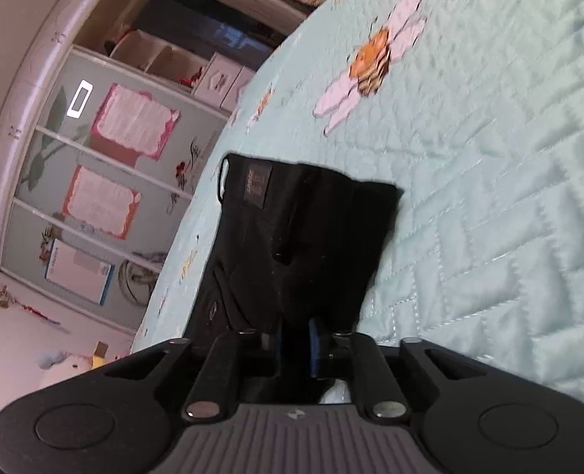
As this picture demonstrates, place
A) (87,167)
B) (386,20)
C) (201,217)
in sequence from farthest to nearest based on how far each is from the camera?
(87,167) > (201,217) > (386,20)

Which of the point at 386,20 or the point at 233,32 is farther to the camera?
the point at 233,32

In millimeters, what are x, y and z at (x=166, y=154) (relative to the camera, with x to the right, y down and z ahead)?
(-1031, -677, 2381)

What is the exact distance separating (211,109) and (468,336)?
2.62 meters

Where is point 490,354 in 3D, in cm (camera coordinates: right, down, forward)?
(7.2, 4.2, 9.2)

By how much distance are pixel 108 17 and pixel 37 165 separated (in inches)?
59.86

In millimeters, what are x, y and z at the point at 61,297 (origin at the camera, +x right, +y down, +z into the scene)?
(-2218, 559, 2393)

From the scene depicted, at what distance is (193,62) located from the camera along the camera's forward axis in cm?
254.8

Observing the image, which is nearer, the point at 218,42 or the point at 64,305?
the point at 64,305

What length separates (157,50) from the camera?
235.3 centimetres

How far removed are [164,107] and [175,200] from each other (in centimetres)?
78.9

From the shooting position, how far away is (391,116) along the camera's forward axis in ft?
0.69

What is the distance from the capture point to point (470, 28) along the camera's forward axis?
0.501 feet

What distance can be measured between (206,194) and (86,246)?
81.72 inches

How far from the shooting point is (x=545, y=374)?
0.07 metres

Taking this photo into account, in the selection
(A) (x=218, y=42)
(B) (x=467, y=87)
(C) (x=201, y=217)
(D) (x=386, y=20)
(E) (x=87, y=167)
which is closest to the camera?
(B) (x=467, y=87)

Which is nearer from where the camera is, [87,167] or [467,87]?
[467,87]

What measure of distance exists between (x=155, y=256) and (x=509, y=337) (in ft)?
9.31

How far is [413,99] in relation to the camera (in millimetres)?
192

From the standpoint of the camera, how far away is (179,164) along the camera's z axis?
2.44m

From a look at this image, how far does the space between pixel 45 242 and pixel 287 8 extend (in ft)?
9.73

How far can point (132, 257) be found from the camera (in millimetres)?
2534

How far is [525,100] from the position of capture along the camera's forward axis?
10.8cm
